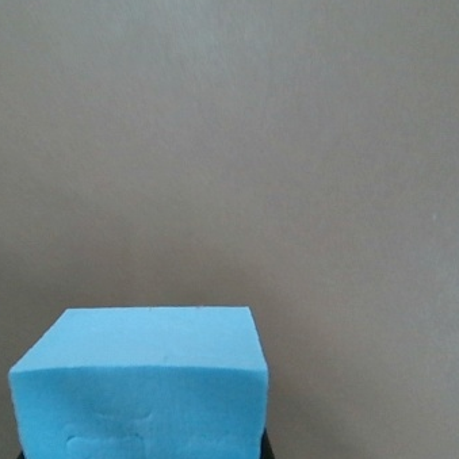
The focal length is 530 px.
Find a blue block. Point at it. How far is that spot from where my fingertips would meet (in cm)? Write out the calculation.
Where the fingertips would meet: pixel (151, 452), depth: about 16.4 cm
Blue block: pixel (142, 402), depth: about 12.6 cm
Forward = object depth - fingertip depth = 12.6 - 16.4 = -3.8 cm
Right of the fingertips: about 0.0 cm
Down from the fingertips: about -2.7 cm
Distance = sqrt(forward^2 + right^2 + down^2) = sqrt((-3.8)^2 + 0.0^2 + (-2.7)^2) = 4.7 cm
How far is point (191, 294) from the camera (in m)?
0.240
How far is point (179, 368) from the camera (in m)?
0.123
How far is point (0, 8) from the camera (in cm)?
21.6
